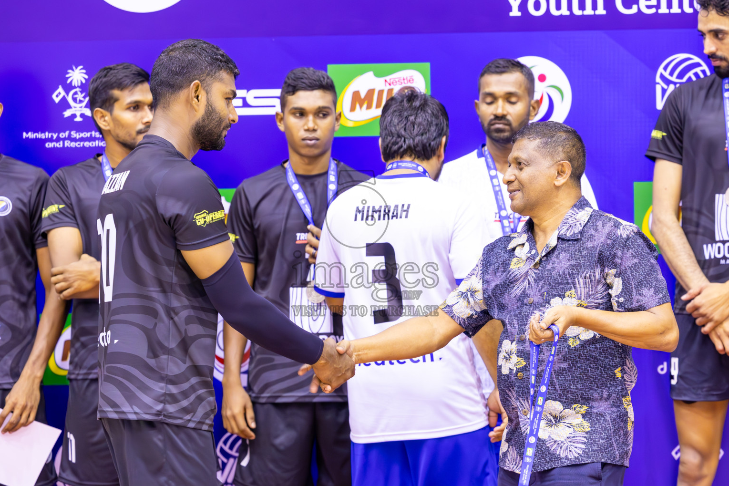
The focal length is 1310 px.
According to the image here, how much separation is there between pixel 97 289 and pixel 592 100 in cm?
326

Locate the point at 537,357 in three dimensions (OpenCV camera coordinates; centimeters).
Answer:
(56, 37, 427)

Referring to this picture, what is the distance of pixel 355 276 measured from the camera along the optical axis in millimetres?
5797

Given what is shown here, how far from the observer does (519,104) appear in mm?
7425

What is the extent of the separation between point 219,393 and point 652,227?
290cm

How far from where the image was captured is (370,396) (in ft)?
18.9

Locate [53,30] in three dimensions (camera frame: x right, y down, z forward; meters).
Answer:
(-1.98, -1.36, 8.33)

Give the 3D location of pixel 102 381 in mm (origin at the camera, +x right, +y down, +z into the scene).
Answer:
(-907, 479, 4528)

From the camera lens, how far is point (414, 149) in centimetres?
608

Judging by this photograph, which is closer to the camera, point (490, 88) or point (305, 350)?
point (305, 350)

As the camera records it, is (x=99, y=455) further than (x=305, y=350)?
Yes

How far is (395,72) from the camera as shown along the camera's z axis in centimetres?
813

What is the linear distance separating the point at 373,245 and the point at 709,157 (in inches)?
87.0

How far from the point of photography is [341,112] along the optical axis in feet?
26.7

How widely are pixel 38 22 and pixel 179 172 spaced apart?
4.42 m

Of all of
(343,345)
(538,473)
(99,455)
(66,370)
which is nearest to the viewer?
(538,473)

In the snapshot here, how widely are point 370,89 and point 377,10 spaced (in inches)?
20.2

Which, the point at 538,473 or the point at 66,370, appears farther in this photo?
the point at 66,370

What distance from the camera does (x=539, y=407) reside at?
4.16 meters

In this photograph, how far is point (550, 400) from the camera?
14.2 feet

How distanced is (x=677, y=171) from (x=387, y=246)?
7.15 feet

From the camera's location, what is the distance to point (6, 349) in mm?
7325

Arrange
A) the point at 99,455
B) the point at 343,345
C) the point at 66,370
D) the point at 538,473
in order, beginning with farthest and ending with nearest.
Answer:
the point at 66,370 → the point at 99,455 → the point at 343,345 → the point at 538,473
